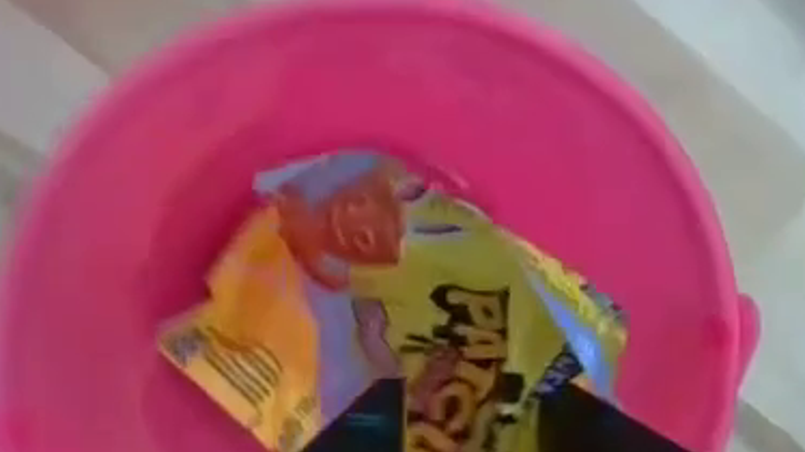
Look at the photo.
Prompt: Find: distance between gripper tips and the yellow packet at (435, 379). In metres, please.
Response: 0.010 m

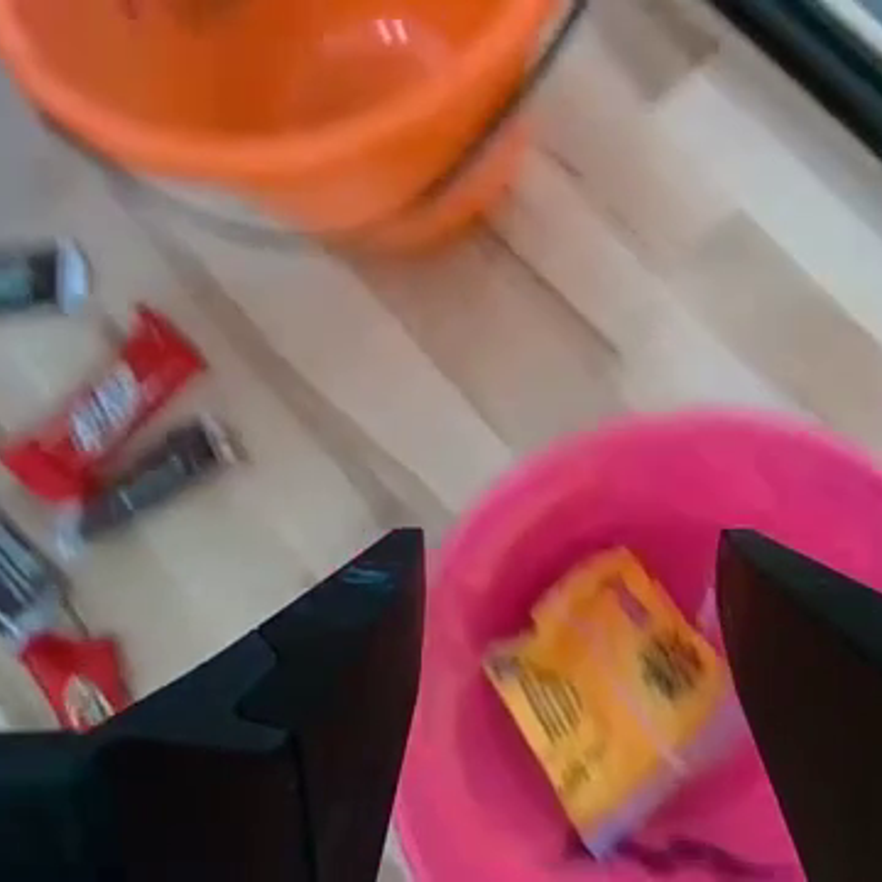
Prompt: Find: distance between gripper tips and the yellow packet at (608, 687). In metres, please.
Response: 0.174 m

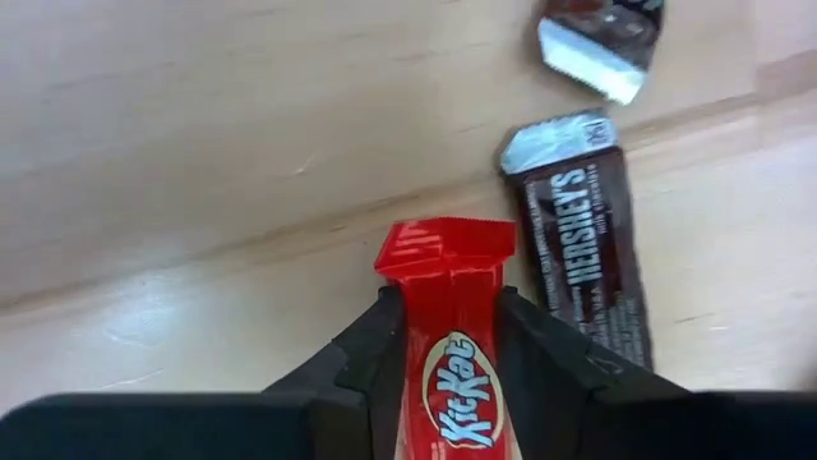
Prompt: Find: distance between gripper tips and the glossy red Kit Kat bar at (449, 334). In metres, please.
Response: 0.014 m

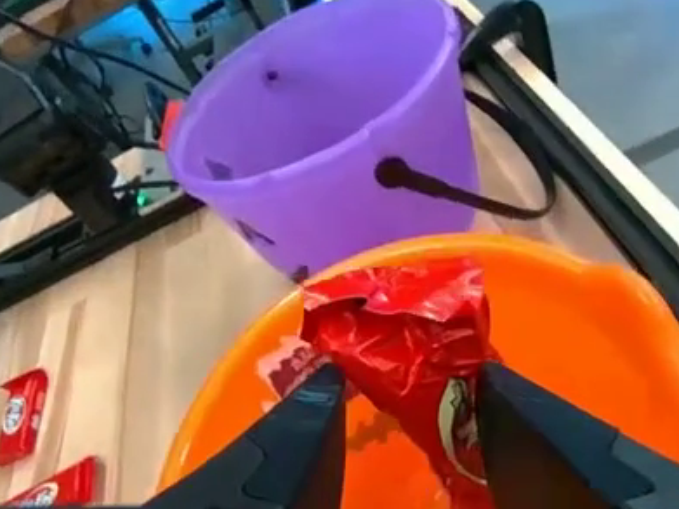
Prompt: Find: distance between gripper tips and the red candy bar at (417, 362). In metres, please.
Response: 0.008 m

